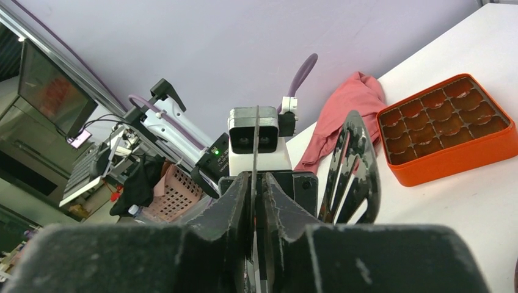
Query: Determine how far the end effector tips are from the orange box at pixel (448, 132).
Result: That's about 44.8 cm.
